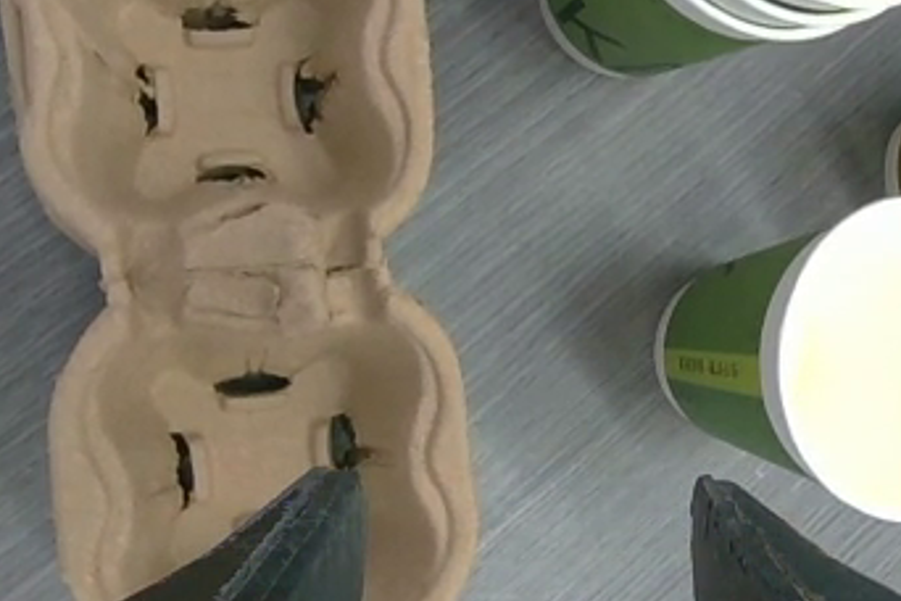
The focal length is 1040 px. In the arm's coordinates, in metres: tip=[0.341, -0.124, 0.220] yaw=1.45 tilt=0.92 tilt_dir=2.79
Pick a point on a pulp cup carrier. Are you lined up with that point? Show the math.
Pulp cup carrier: at (243, 267)
Where the gripper would land if lowered straight down: (372, 431)
Gap right in the image ≈ -0.036 m
Gap up in the image ≈ 0.042 m
Image right, in the arm's axes = (cos(yaw), sin(yaw)) = (cos(1.45), sin(1.45)) = (0.121, 0.993)
Image up, in the arm's axes = (-sin(yaw), cos(yaw)) = (-0.993, 0.121)
Move = gap right × image right + gap up × image up = -0.036 × (0.121, 0.993) + 0.042 × (-0.993, 0.121) = (-0.046, -0.031) m
New position = tip + move = (0.341, -0.124) + (-0.046, -0.031) = (0.295, -0.155) m
Length of the move = √((-0.046)² + (-0.031)²) = 0.055 m
Lined up (within 0.02 m)? 0.055 ≥ 0.02, so no
